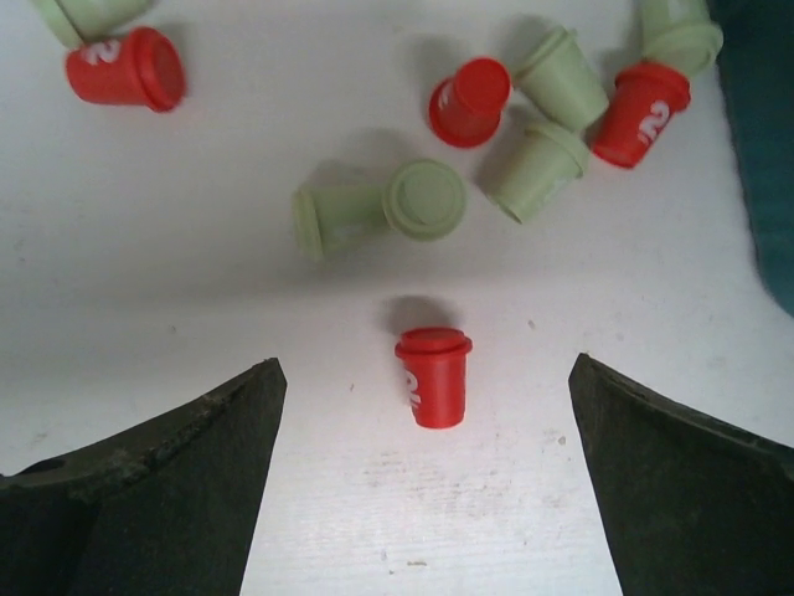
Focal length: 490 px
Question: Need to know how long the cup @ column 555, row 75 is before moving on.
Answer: approximately 4.4 cm

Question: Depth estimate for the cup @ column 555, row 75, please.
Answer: approximately 22.3 cm

